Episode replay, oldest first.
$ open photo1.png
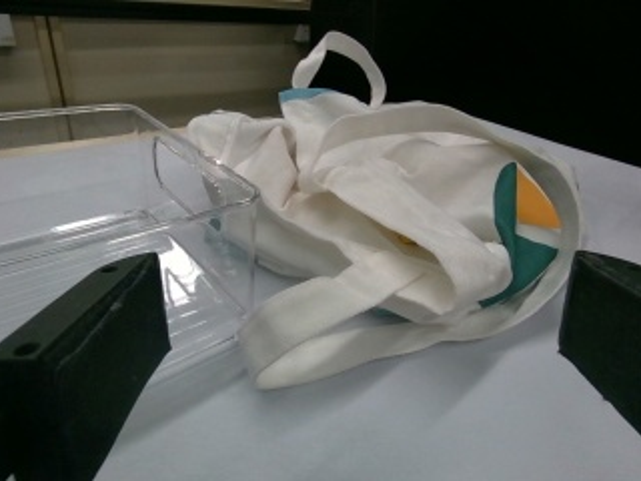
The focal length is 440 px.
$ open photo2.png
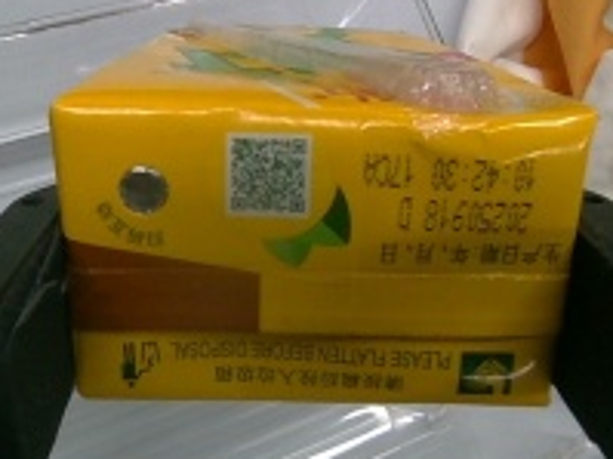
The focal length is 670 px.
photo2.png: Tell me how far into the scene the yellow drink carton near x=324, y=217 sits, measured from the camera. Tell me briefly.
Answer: Estimated at 3 inches.
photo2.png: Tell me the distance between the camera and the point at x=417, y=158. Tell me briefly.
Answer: Somewhere near 3 inches.
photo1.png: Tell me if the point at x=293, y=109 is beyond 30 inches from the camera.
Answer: No.
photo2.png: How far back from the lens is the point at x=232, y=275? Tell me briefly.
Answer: Around 3 inches.
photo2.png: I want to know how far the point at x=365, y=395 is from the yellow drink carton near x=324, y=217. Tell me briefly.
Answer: Approximately 1 inch.
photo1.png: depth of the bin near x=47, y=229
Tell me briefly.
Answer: Estimated at 11 inches.
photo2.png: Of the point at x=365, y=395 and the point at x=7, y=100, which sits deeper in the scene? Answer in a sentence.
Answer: I'd go with the point at x=7, y=100.
